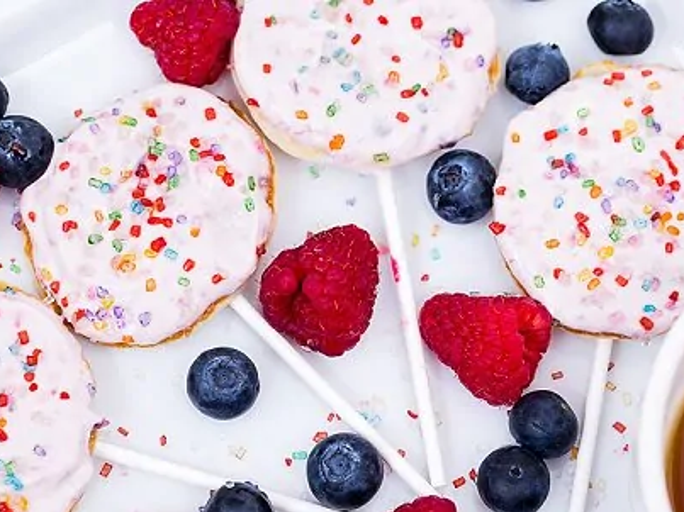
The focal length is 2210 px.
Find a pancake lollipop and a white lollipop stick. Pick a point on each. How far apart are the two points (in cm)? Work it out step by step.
Pancake lollipop: pixel (623, 212), depth ≈ 45.2 cm
White lollipop stick: pixel (411, 328), depth ≈ 45.5 cm
Offset across the image ≈ 4.9 cm
Depth offset = 45.5 - 45.2 = 0.3 cm
Distance = √(offset across the image² + depth offset²) = √(4.9² + 0.3²) = 4.9 cm
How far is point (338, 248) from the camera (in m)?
0.442
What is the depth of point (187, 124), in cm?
45.6
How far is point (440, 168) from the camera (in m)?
0.459
